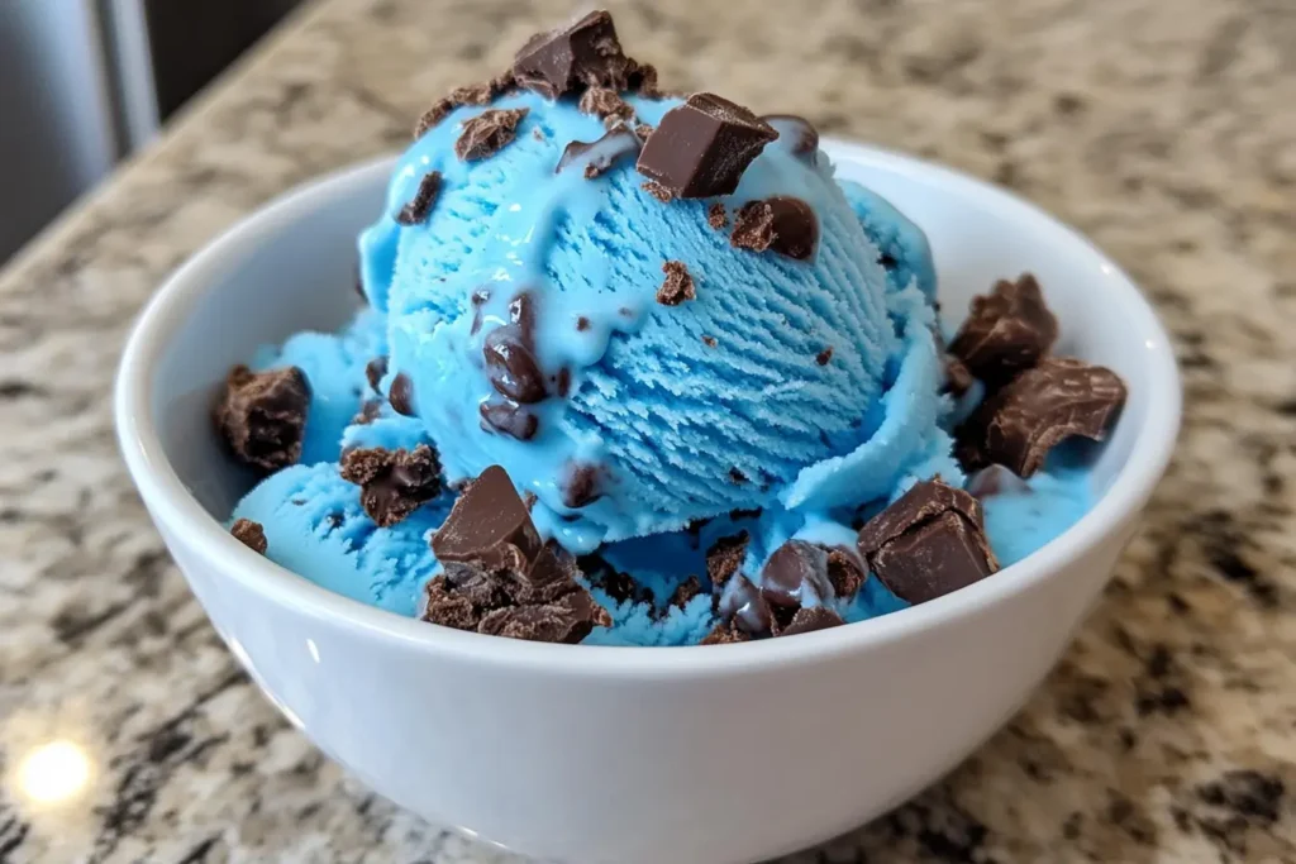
Query: the depth at the chocolate piece in bowl near <505, 572>? Use millimetres.
Result: 202 mm
Query: What's the distance to the chocolate chunk near <1040, 415> from the camera position? Use millimetres.
Result: 234 mm
Query: Measure how much further back the surface at <43, 463> is relative to the surface at <791, 243>. Use millimetres.
Result: 65 mm
Query: Does the surface at <241, 354> lie farther from the camera than the scoop of ice cream?
Result: Yes
Query: What's the distance to the surface at <1019, 418> from the camera position? Use millimetres.
Result: 236 mm
